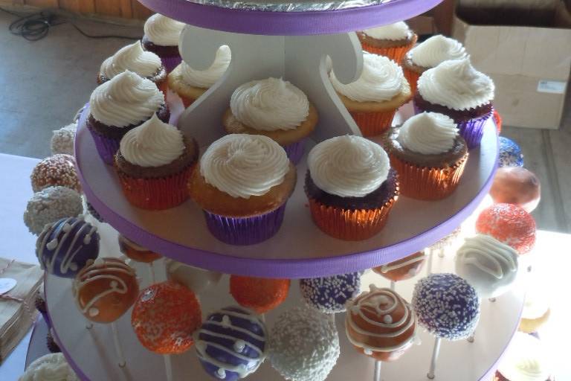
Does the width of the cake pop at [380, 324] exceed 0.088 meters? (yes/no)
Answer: no
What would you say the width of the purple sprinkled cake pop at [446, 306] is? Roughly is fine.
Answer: 0.04 meters
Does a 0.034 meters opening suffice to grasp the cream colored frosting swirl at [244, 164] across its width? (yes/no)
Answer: no
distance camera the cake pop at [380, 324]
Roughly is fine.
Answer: 0.66 meters
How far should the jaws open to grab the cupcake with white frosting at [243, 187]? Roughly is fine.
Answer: 0.07 meters
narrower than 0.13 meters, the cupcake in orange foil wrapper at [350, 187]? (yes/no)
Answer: yes
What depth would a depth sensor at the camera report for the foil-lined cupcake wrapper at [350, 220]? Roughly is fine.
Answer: 0.63 meters
